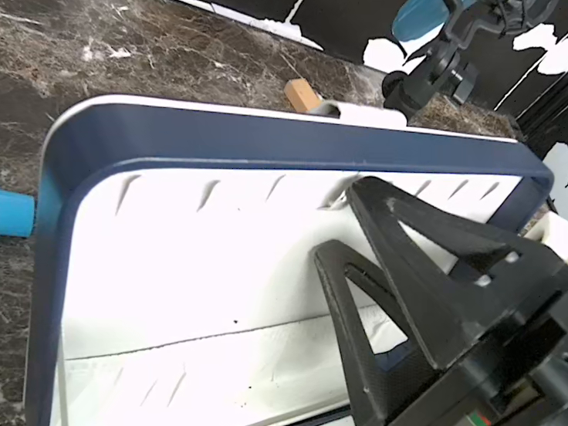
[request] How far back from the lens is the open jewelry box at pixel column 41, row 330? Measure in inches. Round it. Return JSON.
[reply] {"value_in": 7}
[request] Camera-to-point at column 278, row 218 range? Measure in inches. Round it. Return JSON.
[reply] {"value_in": 7}
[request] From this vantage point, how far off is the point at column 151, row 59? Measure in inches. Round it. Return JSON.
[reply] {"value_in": 20}
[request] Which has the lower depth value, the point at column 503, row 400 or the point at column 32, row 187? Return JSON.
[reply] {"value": "point at column 503, row 400"}
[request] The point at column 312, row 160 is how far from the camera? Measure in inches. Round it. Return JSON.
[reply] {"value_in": 7}
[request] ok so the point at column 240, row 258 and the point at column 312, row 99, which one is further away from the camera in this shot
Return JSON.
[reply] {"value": "point at column 312, row 99"}
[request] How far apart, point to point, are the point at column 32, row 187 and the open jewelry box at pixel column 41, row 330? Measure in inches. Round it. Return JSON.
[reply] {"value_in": 9}
